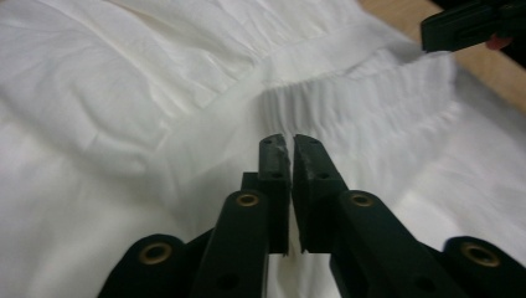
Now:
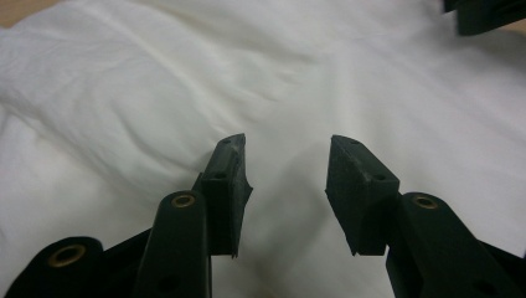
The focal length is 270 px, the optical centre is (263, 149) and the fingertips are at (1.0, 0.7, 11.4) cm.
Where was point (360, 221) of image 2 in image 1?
[306, 220]
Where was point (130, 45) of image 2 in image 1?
[90, 35]
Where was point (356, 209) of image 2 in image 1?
[304, 207]
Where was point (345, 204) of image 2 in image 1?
[299, 203]
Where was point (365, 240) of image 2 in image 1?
[313, 238]
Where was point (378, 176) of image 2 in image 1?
[322, 175]
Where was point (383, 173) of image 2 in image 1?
[329, 171]
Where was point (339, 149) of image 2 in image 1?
[297, 148]
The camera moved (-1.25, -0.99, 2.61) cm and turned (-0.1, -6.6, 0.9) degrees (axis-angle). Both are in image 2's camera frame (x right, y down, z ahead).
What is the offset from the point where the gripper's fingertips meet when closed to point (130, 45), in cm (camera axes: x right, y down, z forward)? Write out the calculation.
In image 1: (90, 35)
Lens distortion: small
Corrected for the turn = (90, 35) rotated by (0.1, 6.6, -0.9) degrees = (129, 44)
Shift in x = 129 - 130 = -1 px, too small to triangulate
Estimated depth ~ 21.4 cm
Right of the camera = (x - centre x) * depth / focal length = (130 - 263) * 21.4 / 270 = -10.5 cm
Down from the camera = (y - centre y) * depth / focal length = (45 - 149) * 21.4 / 270 = -8.2 cm
From the fingertips = (right, down, depth) - fingertips = (-10.5, -8.2, 21.4) - (1.0, 0.7, 11.4) = (-11.5, -8.9, 10.0) cm
Is that point where the fingertips would close? no
